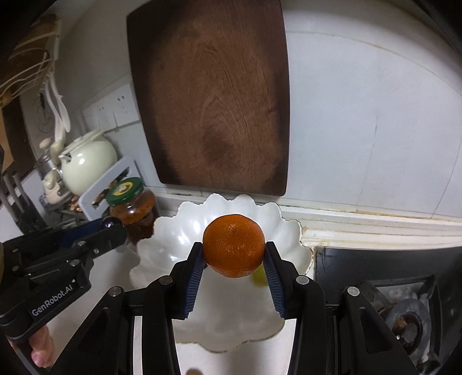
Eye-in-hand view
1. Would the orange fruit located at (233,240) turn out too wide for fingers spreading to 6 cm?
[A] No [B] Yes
A
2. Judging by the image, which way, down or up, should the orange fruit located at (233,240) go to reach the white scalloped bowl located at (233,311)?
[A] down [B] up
A
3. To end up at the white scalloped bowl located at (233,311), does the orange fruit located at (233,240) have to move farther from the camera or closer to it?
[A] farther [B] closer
A
